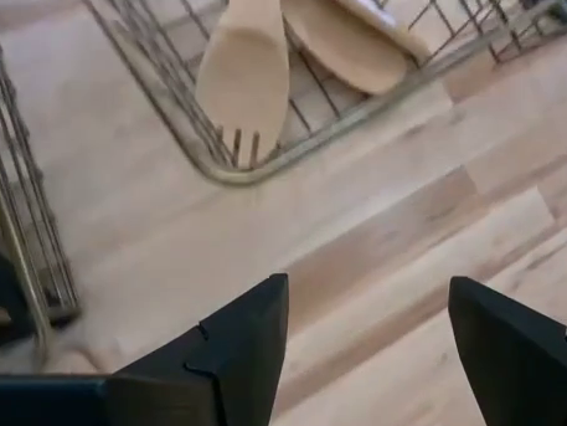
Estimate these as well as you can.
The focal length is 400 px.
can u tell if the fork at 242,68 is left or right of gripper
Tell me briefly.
left
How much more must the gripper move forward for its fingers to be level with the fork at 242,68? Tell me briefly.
The fork at 242,68: 21.5 centimeters.
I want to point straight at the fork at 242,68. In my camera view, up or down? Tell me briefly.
Looks like up.
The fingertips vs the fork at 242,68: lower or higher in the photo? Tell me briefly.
The fingertips are lower in the photo.
